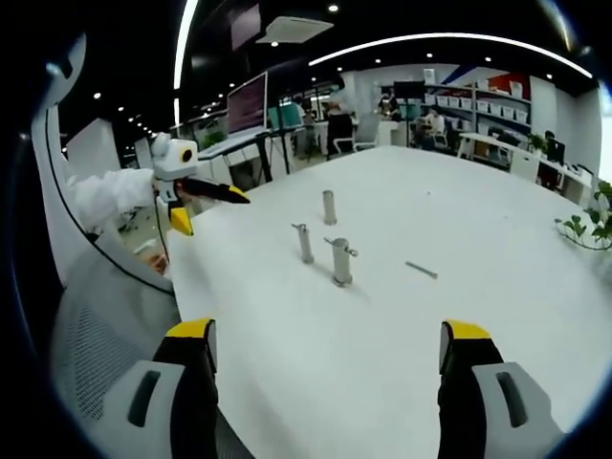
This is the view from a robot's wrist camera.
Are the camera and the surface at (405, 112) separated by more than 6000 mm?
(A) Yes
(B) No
(B) No
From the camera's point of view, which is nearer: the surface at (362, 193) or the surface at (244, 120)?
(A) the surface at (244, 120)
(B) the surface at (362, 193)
(B) the surface at (362, 193)
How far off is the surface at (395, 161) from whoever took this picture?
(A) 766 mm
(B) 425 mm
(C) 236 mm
(A) 766 mm
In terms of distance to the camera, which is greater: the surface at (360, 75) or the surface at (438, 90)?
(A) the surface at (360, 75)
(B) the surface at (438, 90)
(A) the surface at (360, 75)
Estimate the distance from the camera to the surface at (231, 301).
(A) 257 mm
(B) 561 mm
(A) 257 mm
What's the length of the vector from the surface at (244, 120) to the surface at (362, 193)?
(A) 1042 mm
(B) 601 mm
(B) 601 mm
